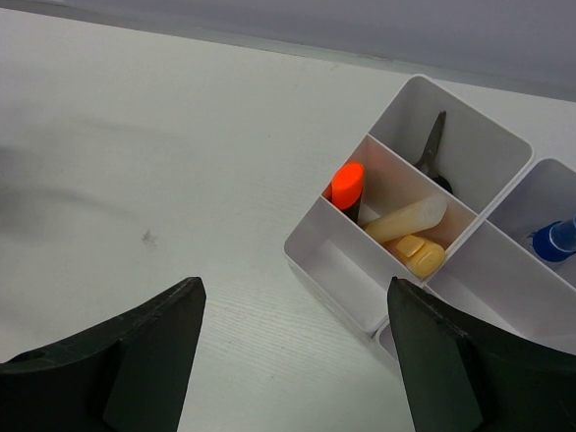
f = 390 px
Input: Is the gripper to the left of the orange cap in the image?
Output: Yes
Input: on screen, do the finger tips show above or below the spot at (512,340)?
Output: Above
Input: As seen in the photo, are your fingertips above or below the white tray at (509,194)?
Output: Below
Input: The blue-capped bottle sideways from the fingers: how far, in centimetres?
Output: Right 15.7cm
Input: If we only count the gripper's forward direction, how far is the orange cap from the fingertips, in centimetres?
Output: 12.1cm
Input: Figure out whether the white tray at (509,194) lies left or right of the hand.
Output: Right
